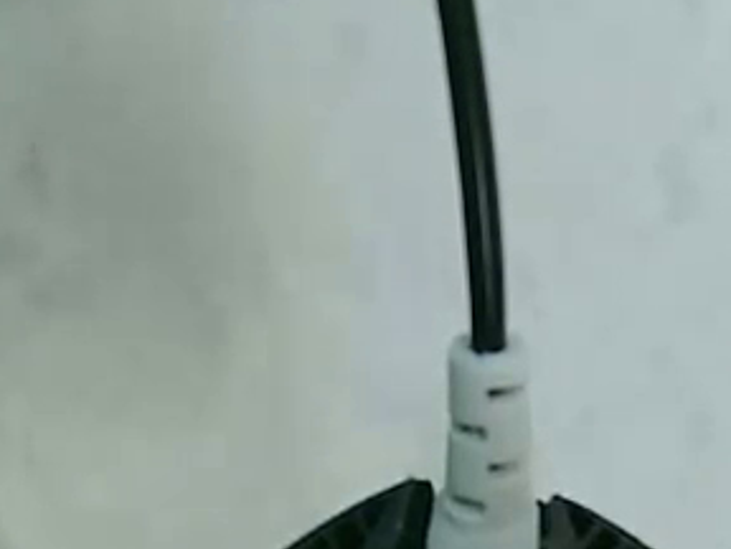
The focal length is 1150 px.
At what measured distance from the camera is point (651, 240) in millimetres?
202

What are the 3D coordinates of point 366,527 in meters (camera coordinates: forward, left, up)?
(0.128, 0.000, -0.028)

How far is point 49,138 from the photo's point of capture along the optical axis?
0.219 m

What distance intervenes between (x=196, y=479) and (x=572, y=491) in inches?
2.84

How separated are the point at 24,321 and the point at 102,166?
3.4cm

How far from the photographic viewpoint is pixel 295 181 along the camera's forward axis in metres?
0.212

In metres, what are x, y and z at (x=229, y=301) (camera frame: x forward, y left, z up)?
(0.218, 0.025, -0.005)

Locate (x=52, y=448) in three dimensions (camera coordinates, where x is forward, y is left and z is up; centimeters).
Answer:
(22.9, 6.0, -3.4)

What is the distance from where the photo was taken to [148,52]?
0.699 ft

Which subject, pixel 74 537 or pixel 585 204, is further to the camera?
pixel 74 537

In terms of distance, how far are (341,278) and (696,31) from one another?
0.249ft

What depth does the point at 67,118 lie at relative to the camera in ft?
0.715

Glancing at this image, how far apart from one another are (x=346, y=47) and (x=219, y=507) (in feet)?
0.294

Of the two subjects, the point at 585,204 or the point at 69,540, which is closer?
the point at 585,204

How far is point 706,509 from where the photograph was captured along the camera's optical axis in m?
0.208

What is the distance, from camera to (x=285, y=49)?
0.209 meters

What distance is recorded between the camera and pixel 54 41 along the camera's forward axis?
216 millimetres

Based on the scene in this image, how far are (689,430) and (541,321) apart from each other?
0.112ft

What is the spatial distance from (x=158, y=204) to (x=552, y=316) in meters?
0.074

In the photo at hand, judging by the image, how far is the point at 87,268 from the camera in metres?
0.222
